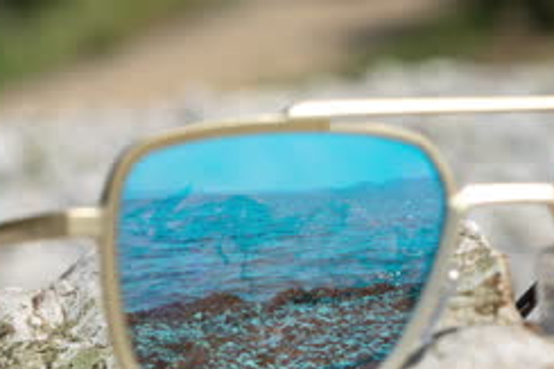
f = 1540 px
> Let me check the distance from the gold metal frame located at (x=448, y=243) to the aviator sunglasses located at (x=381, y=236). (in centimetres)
about 1.2 cm
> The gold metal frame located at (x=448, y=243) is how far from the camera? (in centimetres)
about 27.1 cm
